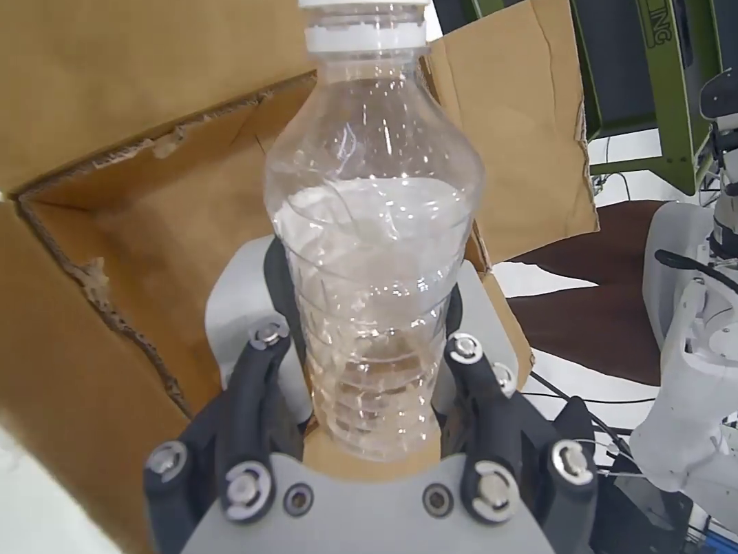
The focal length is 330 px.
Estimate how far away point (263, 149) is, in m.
0.362
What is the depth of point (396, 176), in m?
0.084
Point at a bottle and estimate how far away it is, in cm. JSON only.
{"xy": [373, 187], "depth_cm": 8.3}
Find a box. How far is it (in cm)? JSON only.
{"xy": [128, 66], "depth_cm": 15.7}
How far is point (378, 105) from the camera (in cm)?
8.3
